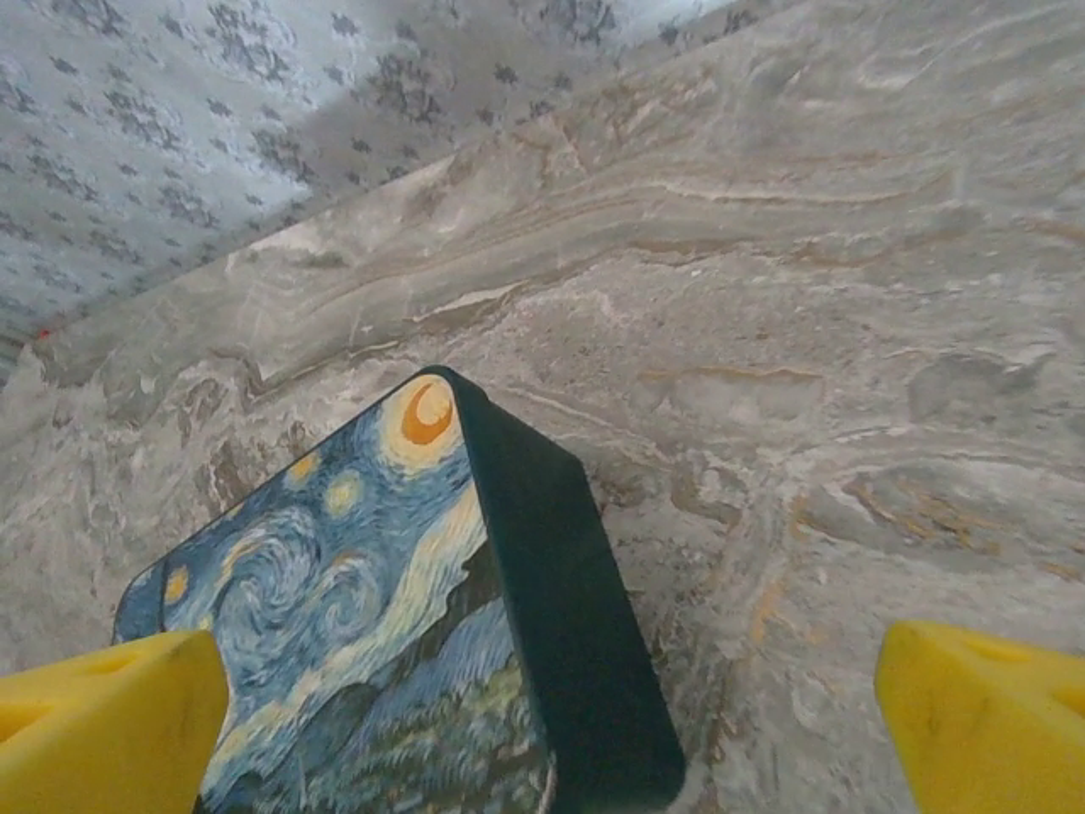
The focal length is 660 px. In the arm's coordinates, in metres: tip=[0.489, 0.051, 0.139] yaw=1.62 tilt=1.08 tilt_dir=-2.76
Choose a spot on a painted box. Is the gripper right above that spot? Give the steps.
Painted box: pixel (412, 602)
Going straight down, the gripper lands at: (781, 720)
Gap right in the image ≈ -0.069 m
Gap up in the image ≈ 0.026 m
Image right, in the arm's axes = (cos(yaw), sin(yaw)) = (cos(1.62), sin(1.62)) = (-0.049, 0.999)
Image up, in the arm's axes = (-sin(yaw), cos(yaw)) = (-0.999, -0.049)
Move = gap right × image right + gap up × image up = -0.069 × (-0.049, 0.999) + 0.026 × (-0.999, -0.049) = (-0.023, -0.070) m
Goal = tip + move = (0.489, 0.051) + (-0.023, -0.070) = (0.466, -0.019) m
Distance to move = √((-0.023)² + (-0.070)²) = 0.074 m
Lined up (within 0.02 m)? 0.074 ≥ 0.02, so no
